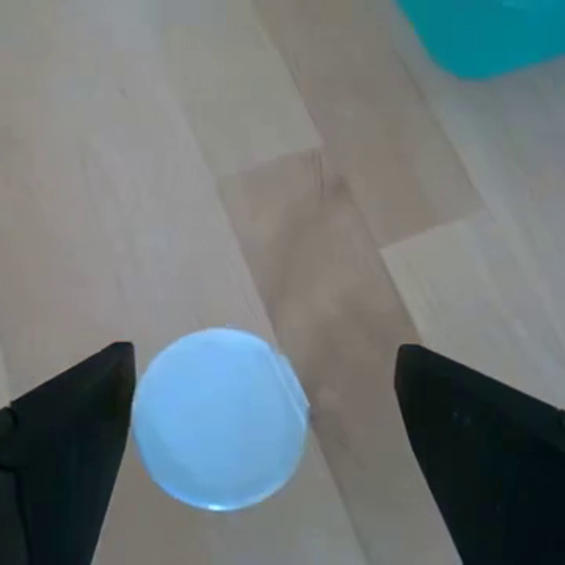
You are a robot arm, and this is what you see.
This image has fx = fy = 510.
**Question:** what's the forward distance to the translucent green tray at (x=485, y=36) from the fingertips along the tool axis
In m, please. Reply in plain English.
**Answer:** The remaining forward travel before the fingers are even with the translucent green tray at (x=485, y=36) is 0.109 meters.

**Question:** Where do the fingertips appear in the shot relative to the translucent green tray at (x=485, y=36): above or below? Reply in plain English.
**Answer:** In the shot, the fingertips are below the translucent green tray at (x=485, y=36).

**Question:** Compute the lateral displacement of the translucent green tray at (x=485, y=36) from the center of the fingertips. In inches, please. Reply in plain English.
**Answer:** To line the gripper up with the translucent green tray at (x=485, y=36), it needs to move 3.4 inches right.

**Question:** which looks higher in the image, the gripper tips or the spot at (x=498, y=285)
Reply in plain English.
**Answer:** In the image, the spot at (x=498, y=285) appears higher than the gripper tips.

